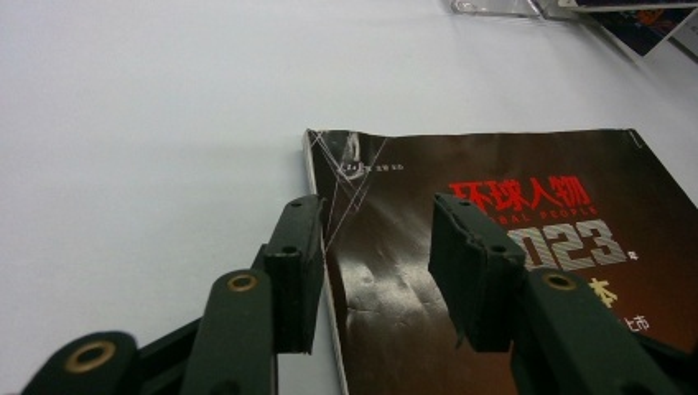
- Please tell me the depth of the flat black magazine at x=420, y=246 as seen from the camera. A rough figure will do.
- about 6 in
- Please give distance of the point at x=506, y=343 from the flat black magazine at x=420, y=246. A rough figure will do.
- about 3 in
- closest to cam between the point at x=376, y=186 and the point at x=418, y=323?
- the point at x=418, y=323
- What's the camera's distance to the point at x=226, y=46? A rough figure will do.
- about 8 in
